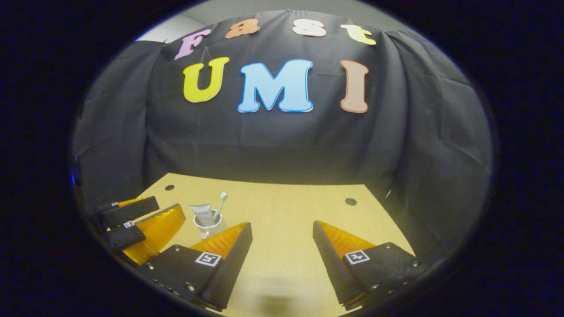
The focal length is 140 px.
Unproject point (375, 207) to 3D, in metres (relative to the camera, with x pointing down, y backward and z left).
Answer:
(0.239, -0.530, -0.435)

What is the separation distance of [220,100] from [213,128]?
0.180 m

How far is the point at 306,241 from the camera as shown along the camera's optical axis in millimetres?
368

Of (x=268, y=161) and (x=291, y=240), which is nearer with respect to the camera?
(x=291, y=240)

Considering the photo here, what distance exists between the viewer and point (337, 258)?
0.249 feet

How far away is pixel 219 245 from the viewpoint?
0.092m

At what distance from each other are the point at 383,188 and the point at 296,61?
0.945m

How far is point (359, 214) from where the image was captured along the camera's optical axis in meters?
0.491

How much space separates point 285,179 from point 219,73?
0.777 m

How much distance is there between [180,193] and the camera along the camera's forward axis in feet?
1.673

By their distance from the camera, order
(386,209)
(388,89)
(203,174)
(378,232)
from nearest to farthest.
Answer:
(378,232) < (388,89) < (386,209) < (203,174)

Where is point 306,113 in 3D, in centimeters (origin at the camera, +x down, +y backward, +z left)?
(-25.7, -61.7, -11.0)

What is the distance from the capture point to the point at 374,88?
0.517 meters

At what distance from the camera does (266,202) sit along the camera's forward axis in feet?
1.818

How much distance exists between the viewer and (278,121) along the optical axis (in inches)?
25.41

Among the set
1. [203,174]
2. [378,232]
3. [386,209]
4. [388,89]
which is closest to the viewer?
[378,232]

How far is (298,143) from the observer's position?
672 mm

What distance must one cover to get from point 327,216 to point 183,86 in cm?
111.8

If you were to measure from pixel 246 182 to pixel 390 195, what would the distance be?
0.820 meters

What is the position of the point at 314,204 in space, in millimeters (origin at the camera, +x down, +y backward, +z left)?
(200, -561, -133)

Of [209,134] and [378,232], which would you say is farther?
[209,134]

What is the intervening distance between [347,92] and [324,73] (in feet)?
0.498
